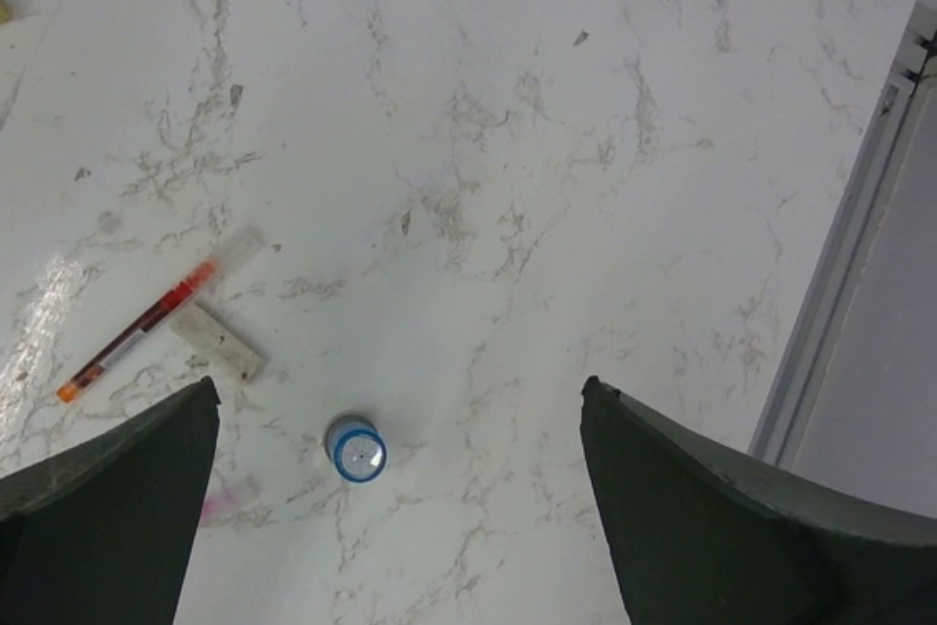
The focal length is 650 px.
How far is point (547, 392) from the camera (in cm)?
41.6
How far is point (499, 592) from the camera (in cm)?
40.5
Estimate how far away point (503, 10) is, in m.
0.423
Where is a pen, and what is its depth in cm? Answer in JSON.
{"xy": [245, 243], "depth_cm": 38.8}
